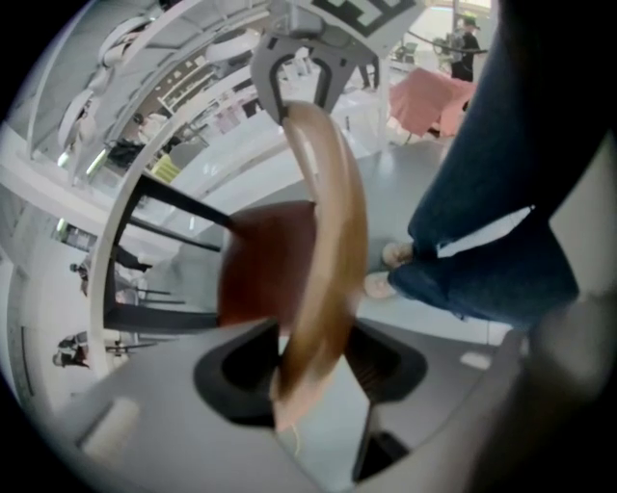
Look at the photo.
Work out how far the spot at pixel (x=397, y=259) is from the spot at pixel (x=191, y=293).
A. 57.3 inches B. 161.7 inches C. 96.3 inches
A
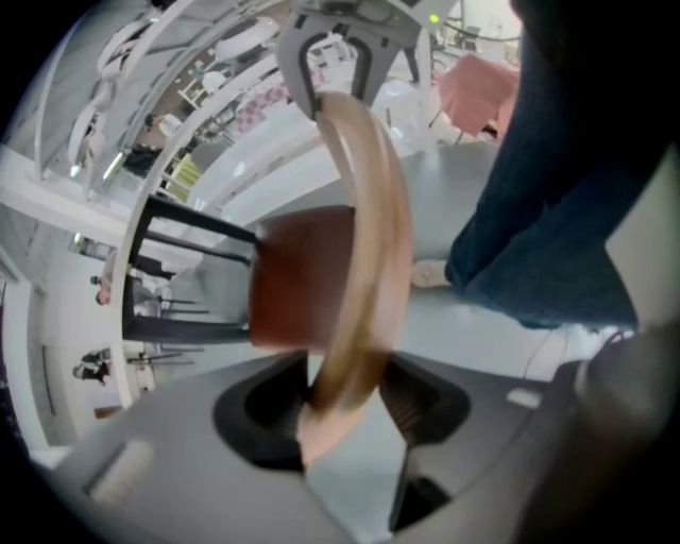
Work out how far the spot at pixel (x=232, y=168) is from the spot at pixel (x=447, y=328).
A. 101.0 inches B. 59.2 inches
B
